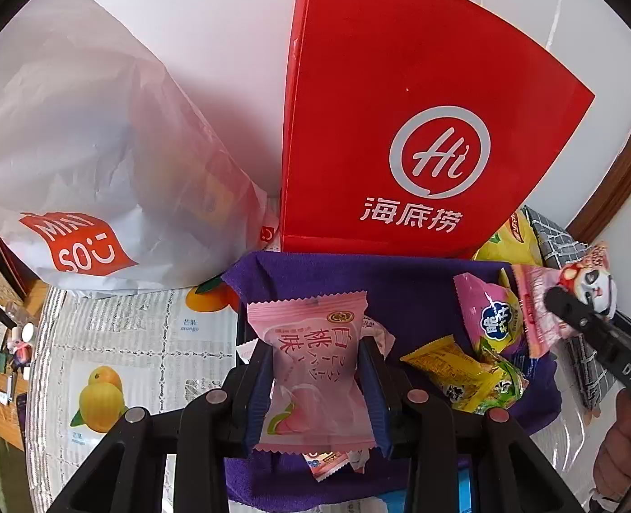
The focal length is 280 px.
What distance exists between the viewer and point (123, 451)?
0.160 ft

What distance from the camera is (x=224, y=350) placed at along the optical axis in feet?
0.737

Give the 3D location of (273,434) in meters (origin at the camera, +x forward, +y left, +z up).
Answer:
(0.098, 0.018, -0.074)

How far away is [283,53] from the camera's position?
21.1cm

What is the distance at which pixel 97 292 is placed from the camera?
0.218 meters

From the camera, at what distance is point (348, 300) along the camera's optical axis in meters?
0.124

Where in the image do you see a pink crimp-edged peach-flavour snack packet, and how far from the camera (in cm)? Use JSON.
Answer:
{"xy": [312, 366], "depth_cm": 10.9}

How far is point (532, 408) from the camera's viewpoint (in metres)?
0.205

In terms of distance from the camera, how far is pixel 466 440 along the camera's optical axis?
0.060m

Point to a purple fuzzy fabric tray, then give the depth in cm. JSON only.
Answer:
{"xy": [276, 271], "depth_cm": 25.4}

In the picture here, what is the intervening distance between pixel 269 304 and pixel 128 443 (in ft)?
0.278

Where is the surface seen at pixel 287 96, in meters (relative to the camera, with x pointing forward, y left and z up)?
(0.159, 0.018, 0.105)

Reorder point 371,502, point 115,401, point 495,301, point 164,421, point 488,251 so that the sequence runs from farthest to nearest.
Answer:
point 488,251 > point 495,301 > point 115,401 > point 371,502 > point 164,421

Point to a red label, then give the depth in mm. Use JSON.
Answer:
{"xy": [80, 244], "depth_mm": 155}

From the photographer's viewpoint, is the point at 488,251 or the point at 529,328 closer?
the point at 529,328

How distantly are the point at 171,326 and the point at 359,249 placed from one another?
193mm

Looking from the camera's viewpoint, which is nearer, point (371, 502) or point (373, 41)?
point (373, 41)

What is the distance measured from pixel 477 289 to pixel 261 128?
0.276 meters

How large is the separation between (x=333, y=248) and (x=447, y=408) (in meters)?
0.204

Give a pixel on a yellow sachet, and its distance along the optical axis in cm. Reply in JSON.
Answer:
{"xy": [447, 366], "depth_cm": 20.1}

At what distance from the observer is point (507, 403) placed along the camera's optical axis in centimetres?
18.7
